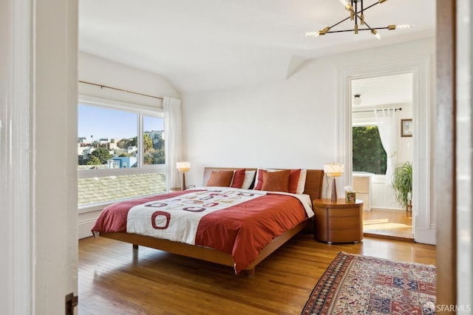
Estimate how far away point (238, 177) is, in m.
4.94
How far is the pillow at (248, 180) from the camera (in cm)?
492.2
